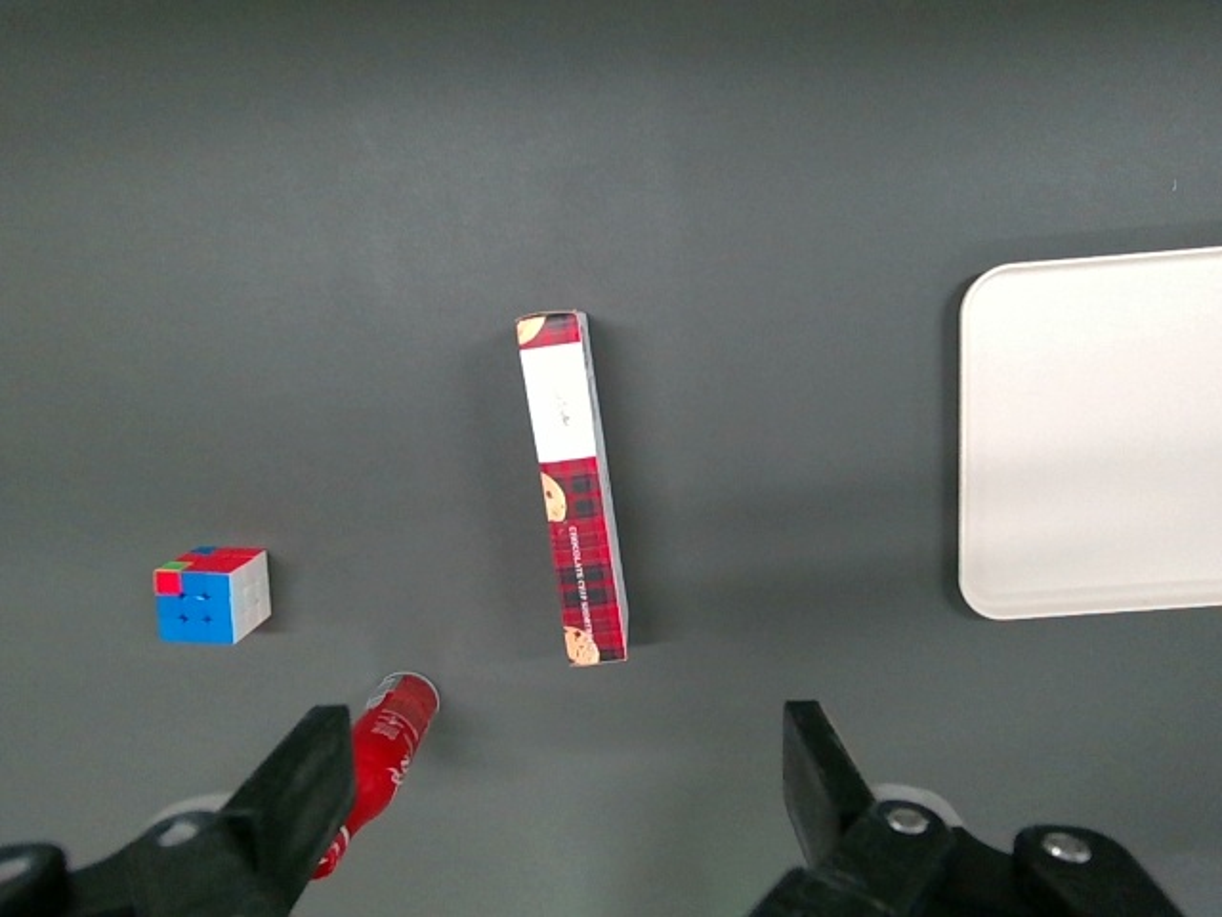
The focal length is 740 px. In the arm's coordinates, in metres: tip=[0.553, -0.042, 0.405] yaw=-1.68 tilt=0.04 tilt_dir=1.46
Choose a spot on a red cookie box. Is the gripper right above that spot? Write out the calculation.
Red cookie box: pixel (575, 488)
Spot straight below the gripper: (615, 451)
Offset right in the picture ≈ -0.024 m
Offset up in the picture ≈ -0.012 m
Picture right, in the arm's axes = (cos(yaw), sin(yaw)) = (cos(-1.68), sin(-1.68)) = (-0.109, -0.994)
Picture up, in the arm's axes = (-sin(yaw), cos(yaw)) = (0.994, -0.109)
Move = offset right * picture right + offset up * picture up = -0.024 * (-0.109, -0.994) + (-0.012) * (0.994, -0.109) = (-0.009, 0.025) m
Target = tip + move = (0.553, -0.042) + (-0.009, 0.025) = (0.544, -0.017) m
Length of the move = sqrt((-0.009)^2 + 0.025^2) = 0.027 m
Lined up (within 0.02 m)? 0.027 >= 0.02, so no
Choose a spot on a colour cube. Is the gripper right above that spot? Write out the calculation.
Colour cube: pixel (212, 595)
Spot straight below the gripper: (615, 451)
Offset right in the picture ≈ -0.284 m
Offset up in the picture ≈ -0.092 m
Picture right, in the arm's axes = (cos(yaw), sin(yaw)) = (cos(-1.68), sin(-1.68)) = (-0.109, -0.994)
Picture up, in the arm's axes = (-sin(yaw), cos(yaw)) = (0.994, -0.109)
Move = offset right * picture right + offset up * picture up = -0.284 * (-0.109, -0.994) + (-0.092) * (0.994, -0.109) = (-0.060, 0.292) m
Target = tip + move = (0.553, -0.042) + (-0.060, 0.292) = (0.493, 0.250) m
Length of the move = sqrt((-0.060)^2 + 0.292^2) = 0.298 m
Lined up (within 0.02 m)? 0.298 >= 0.02, so no
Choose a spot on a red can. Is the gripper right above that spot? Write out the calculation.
Red can: pixel (386, 751)
Spot straight below the gripper: (615, 451)
Offset right in the picture ≈ -0.150 m
Offset up in the picture ≈ -0.183 m
Picture right, in the arm's axes = (cos(yaw), sin(yaw)) = (cos(-1.68), sin(-1.68)) = (-0.109, -0.994)
Picture up, in the arm's axes = (-sin(yaw), cos(yaw)) = (0.994, -0.109)
Move = offset right * picture right + offset up * picture up = -0.150 * (-0.109, -0.994) + (-0.183) * (0.994, -0.109) = (-0.166, 0.169) m
Target = tip + move = (0.553, -0.042) + (-0.166, 0.169) = (0.387, 0.127) m
Length of the move = sqrt((-0.166)^2 + 0.169^2) = 0.237 m
Lined up (within 0.02 m)? 0.237 >= 0.02, so no
